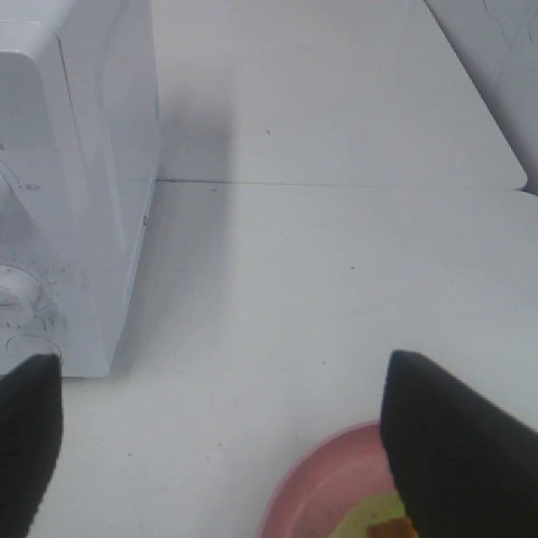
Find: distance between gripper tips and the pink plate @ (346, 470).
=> The pink plate @ (346, 470) is 26.4 centimetres away.
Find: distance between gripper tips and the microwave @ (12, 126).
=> The microwave @ (12, 126) is 18.8 centimetres away.
